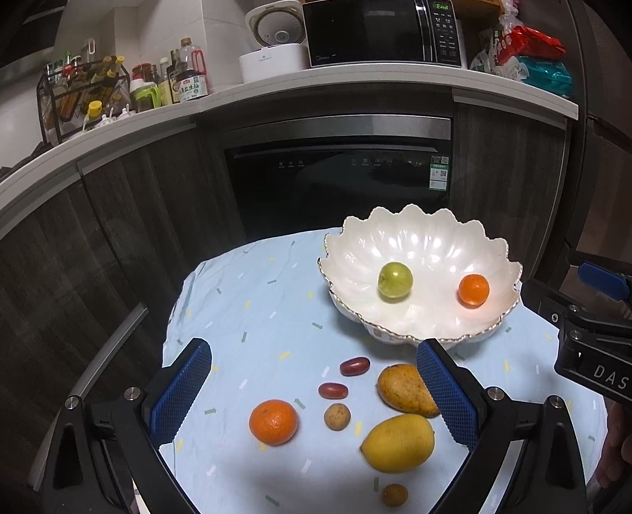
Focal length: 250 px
Work out how far the spot at pixel (306, 239) is from the camera's viewpoint. Use m. The camera is 0.497 metres from the spot at pixel (306, 239).
Assess if the spot at pixel (461, 399) is at a larger distance from the camera than the spot at pixel (293, 478). no
The spot at pixel (340, 423) further away than the spot at pixel (369, 350)? no
What is the distance between the spot at pixel (306, 239) and the spot at pixel (169, 350), measured point to point in m? It's about 0.321 metres.
The spot at pixel (461, 230) — depth in m? The camera is 0.376 metres from the spot at pixel (461, 230).
I'm checking: the spot at pixel (169, 350) further than 0.2 metres from the camera? yes
Q: distance between the spot at pixel (293, 478) and the spot at pixel (461, 399) in m? Roughly 0.197 metres in a straight line.
